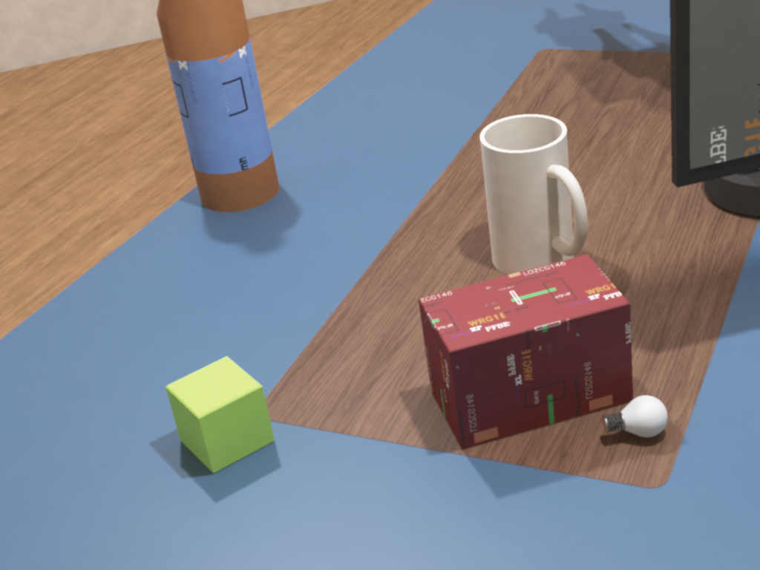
hey which is further back, the cube at column 220, row 413 or the mug at column 531, row 194 Answer: The mug.
What is the depth value of the box at column 528, row 349? A rough figure will do. Answer: Roughly 31 inches.
With the bulb at column 638, row 418 as zero, what's the depth of the spot at column 395, row 293? A rough figure will do. Answer: Roughly 8 inches.
